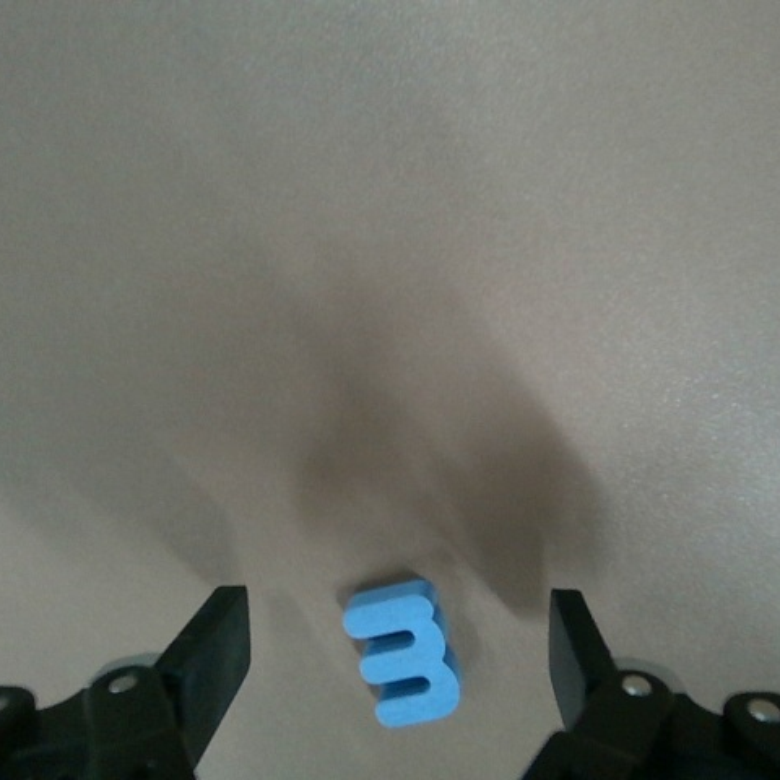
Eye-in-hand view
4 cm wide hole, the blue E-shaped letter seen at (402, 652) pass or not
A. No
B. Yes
B

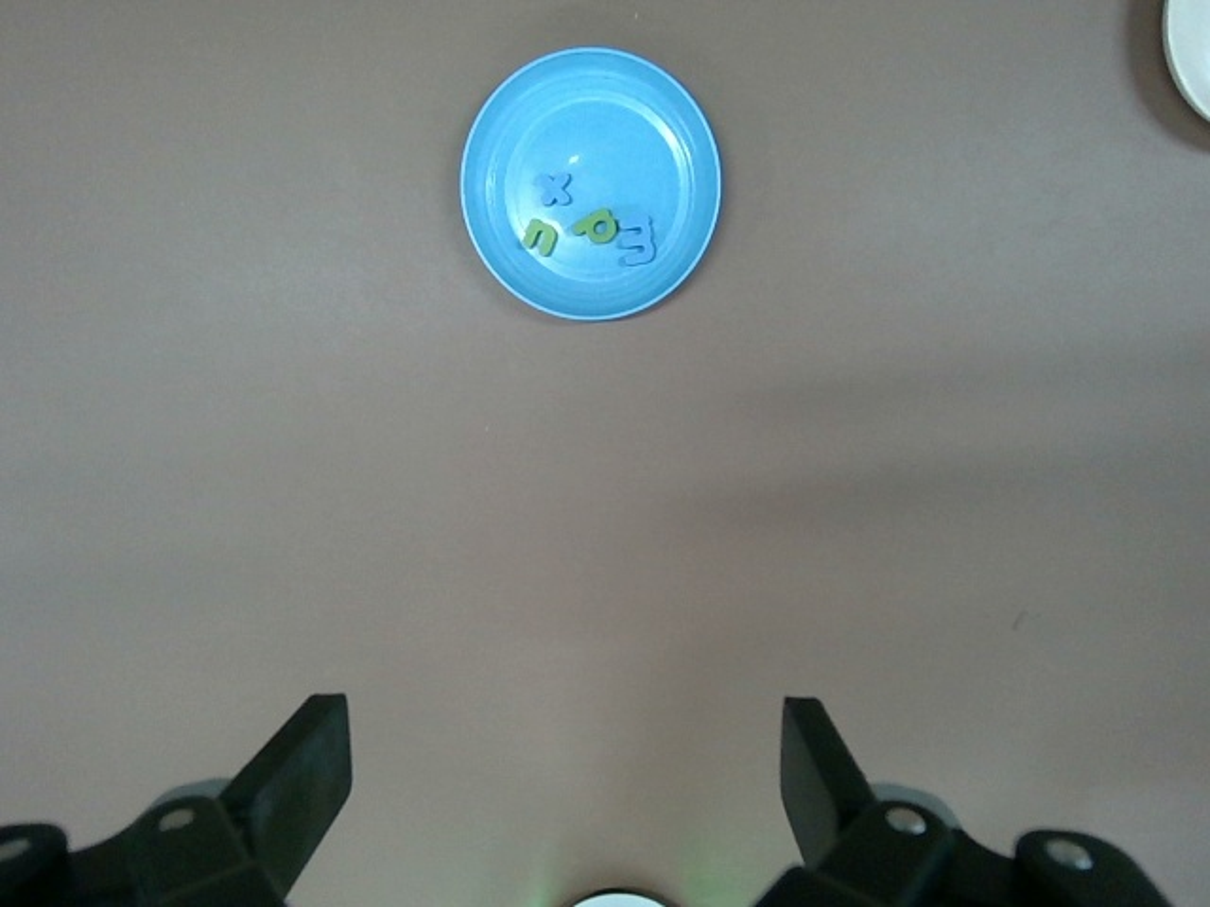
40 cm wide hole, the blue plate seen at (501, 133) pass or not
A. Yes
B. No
A

